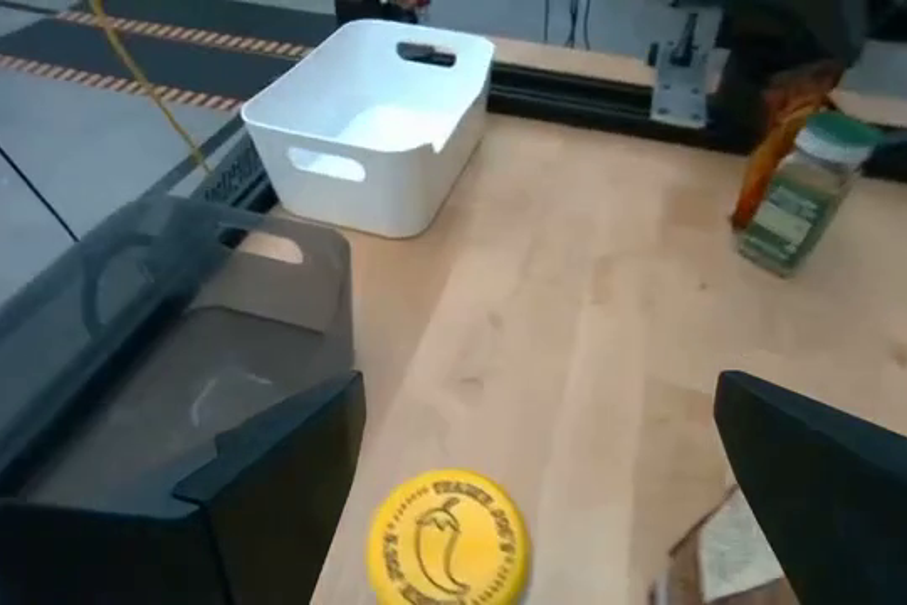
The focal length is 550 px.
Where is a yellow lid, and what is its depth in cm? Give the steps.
Location: (447, 538)
Edges: (368, 536), (528, 536)
Apparent span = 528 - 368 = 160 px
Physical span ≈ 4.7 cm
Distance from the camera = focal length · physical span / apparent span = 550 · 4.7 / 160 = 16.2 cm
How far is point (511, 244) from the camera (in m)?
0.410
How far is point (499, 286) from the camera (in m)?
0.379
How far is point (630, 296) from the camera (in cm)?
37.8
